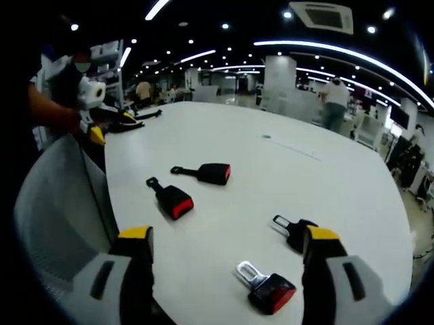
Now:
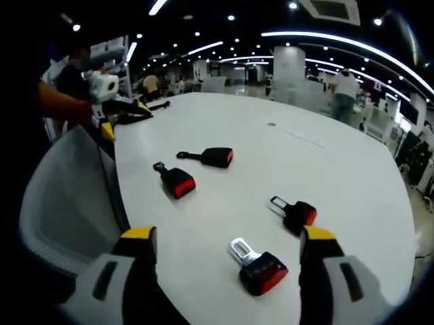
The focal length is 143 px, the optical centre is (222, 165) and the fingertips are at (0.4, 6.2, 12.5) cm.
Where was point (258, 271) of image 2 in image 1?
[268, 293]
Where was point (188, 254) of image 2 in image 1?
[192, 278]
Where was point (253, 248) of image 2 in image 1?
[261, 270]
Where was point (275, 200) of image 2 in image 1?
[278, 219]
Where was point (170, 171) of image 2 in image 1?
[166, 189]
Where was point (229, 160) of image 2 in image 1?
[227, 176]
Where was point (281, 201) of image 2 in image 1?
[283, 220]
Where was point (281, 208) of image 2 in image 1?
[283, 227]
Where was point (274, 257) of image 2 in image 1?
[283, 278]
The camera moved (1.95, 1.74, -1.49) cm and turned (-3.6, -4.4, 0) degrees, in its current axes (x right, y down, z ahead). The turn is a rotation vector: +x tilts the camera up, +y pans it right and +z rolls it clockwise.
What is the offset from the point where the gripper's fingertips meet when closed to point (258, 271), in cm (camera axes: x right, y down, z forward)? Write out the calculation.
Match in image 1: (268, 293)
Lens distortion: too large to triangulate
Depth ≈ 12.6 cm
Right of the camera ≈ 4.1 cm
Down from the camera ≈ 12.1 cm
From the fingertips = (right, down, depth) − fingertips = (4.1, 12.1, 12.6) − (0.4, 6.2, 12.5) = (3.7, 5.9, 0.1) cm
Is that point where the fingertips would close? no
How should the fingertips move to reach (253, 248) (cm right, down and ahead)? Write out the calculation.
Match in image 1: (261, 270)
Lens distortion: too large to triangulate
Depth ≈ 18.0 cm
Right of the camera ≈ 4.6 cm
Down from the camera ≈ 12.0 cm
From the fingertips = (right, down, depth) − fingertips = (4.6, 12.0, 18.0) − (0.4, 6.2, 12.5) = (4.2, 5.8, 5.5) cm
Is that point where the fingertips would close? no
